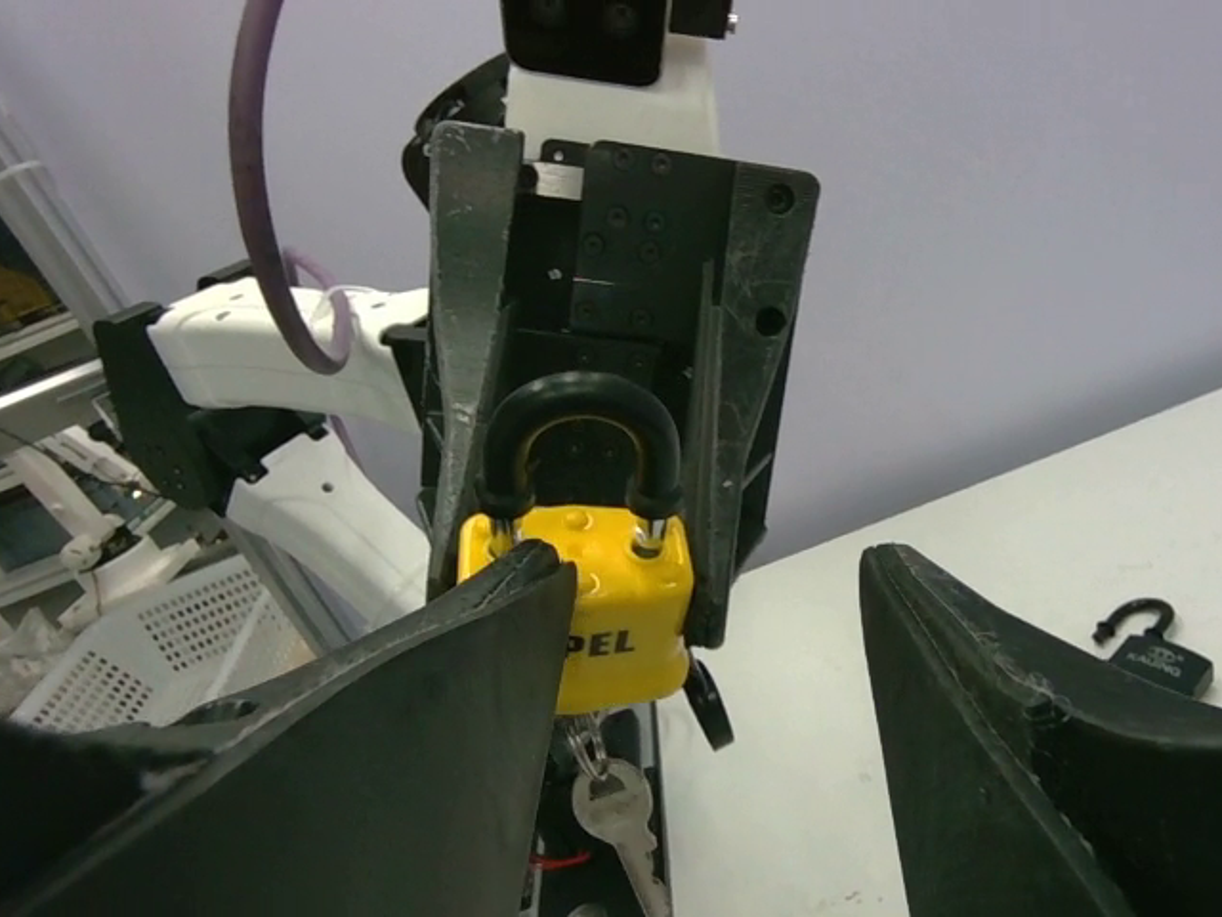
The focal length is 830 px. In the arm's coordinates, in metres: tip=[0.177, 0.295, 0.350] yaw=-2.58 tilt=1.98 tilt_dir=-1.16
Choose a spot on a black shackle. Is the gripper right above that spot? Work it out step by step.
Black shackle: pixel (569, 396)
Spot straight below the gripper: (712, 558)
Offset right in the image ≈ -0.012 m
Offset up in the image ≈ 0.002 m
Image right, in the arm's axes = (cos(yaw), sin(yaw)) = (cos(-2.58), sin(-2.58)) = (-0.846, -0.533)
Image up, in the arm's axes = (-sin(yaw), cos(yaw)) = (0.533, -0.846)
Move = offset right × image right + offset up × image up = -0.012 × (-0.846, -0.533) + 0.002 × (0.533, -0.846) = (0.011, 0.005) m
Target = tip + move = (0.177, 0.295) + (0.011, 0.005) = (0.188, 0.300) m
Distance to move = √(0.011² + 0.005²) = 0.012 m
Lined up (within 0.02 m)? 0.012 < 0.02, so yes
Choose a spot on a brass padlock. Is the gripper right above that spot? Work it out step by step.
Brass padlock: pixel (625, 545)
Spot straight below the gripper: (712, 558)
Offset right in the image ≈ -0.019 m
Offset up in the image ≈ 0.013 m
Image right, in the arm's axes = (cos(yaw), sin(yaw)) = (cos(-2.58), sin(-2.58)) = (-0.846, -0.533)
Image up, in the arm's axes = (-sin(yaw), cos(yaw)) = (0.533, -0.846)
Move = offset right × image right + offset up × image up = -0.019 × (-0.846, -0.533) + 0.013 × (0.533, -0.846) = (0.023, -0.001) m
Target = tip + move = (0.177, 0.295) + (0.023, -0.001) = (0.200, 0.294) m
Distance to move = √(0.023² + (-0.001)²) = 0.023 m
Lined up (within 0.02 m)? 0.023 ≥ 0.02, so no
